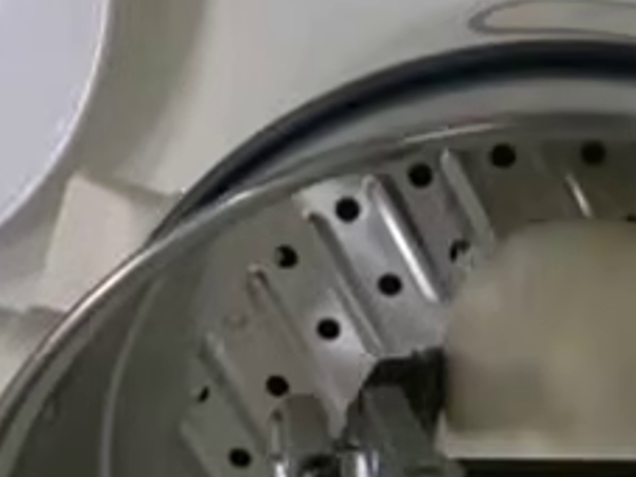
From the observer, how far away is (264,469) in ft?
0.99

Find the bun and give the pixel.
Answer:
(581, 338)

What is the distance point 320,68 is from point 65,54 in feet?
0.32

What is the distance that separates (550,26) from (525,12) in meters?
0.01

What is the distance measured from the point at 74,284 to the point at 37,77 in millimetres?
134

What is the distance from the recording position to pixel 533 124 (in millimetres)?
198

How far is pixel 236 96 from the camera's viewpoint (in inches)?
16.05

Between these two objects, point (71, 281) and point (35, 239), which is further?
point (35, 239)

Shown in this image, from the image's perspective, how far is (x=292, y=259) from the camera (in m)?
0.27

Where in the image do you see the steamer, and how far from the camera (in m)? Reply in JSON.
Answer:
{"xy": [175, 475], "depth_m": 0.308}

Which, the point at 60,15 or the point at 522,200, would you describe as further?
the point at 60,15

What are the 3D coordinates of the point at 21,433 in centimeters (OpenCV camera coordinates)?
(-6.3, 4.2, 22.9)

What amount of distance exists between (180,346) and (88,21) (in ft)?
0.51

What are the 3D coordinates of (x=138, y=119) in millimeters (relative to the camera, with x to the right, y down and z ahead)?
(-74, -52, 421)

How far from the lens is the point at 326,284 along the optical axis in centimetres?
27.3

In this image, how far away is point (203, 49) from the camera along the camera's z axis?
0.40 meters

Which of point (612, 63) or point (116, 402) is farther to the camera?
point (116, 402)

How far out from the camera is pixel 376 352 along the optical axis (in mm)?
278

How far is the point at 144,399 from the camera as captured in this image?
0.30m
